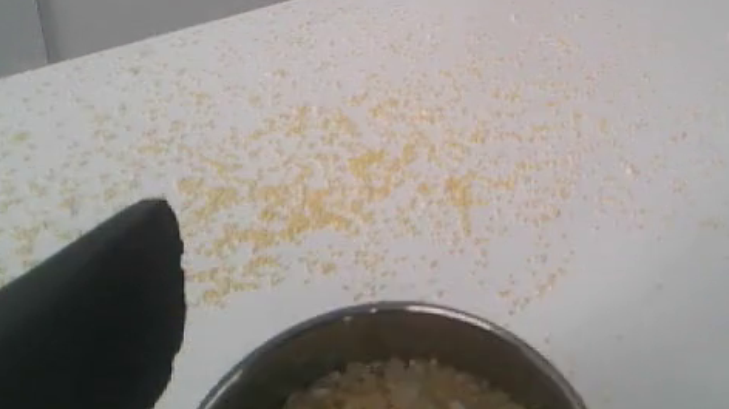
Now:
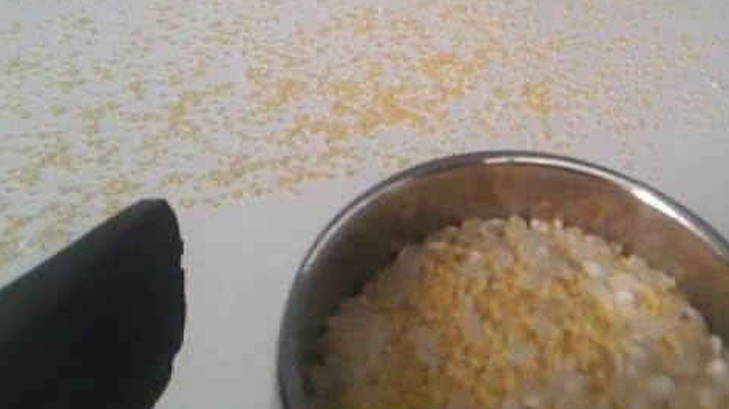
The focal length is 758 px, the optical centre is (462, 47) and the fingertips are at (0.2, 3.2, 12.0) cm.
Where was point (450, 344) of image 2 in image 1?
out of view
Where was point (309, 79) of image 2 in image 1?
[240, 186]
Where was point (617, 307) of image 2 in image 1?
out of view
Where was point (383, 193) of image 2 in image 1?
[268, 353]
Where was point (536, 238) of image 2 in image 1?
[411, 380]
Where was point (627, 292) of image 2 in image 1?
out of view
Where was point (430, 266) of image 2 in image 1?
out of view
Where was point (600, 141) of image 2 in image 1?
[517, 234]
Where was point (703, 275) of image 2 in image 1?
out of view
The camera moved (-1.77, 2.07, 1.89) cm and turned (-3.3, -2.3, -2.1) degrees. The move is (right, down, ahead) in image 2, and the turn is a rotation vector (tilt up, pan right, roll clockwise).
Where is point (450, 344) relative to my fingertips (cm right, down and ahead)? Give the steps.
In image 1: out of view, so can't triangulate
Depth by eye ≈ 10.4 cm
Right of the camera = (x − centre x) × depth / focal length = (450 − 462) × 10.4 / 758 = -0.2 cm
Down from the camera = (y − centre y) × depth / focal length = (344 − 47) × 10.4 / 758 = 4.1 cm
From the fingertips = (right, down, depth) − fingertips = (-0.2, 4.1, 10.4) − (0.2, 3.2, 12.0) = (-0.4, 0.9, -1.6) cm
Is that point where the fingertips would close? yes
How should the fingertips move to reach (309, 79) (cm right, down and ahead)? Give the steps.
In image 1: (240, 186)
Lens distortion: small
Corrected for the turn = (240, 186) rotated by (3.3, 2.3, 2.1) degrees = (270, 133)
Disparity in y = 133 − 79 = 54 px
Pixels from centre = 133 − 47 = 86 px
Depth = (focal length × move down − pixels from centre × move ahead) / disparity = (758 × 2.07 − 86 × 1.89) / 54 = (1569.06 − 162.54) / 54 = 1406.52 / 54 = 26.0 cm
Right of the camera = (x − centre x) × depth / focal length = (309 − 462) × 26.0 / 758 = -5.2 cm
Down from the camera = (y − centre y) × depth / focal length = (79 − 47) × 26.0 / 758 = 1.1 cm
From the fingertips = (right, down, depth) − fingertips = (-5.2, 1.1, 26.0) − (0.2, 3.2, 12.0) = (-5.4, -2.1, 14.0) cm
Is that point where the fingertips would close? no
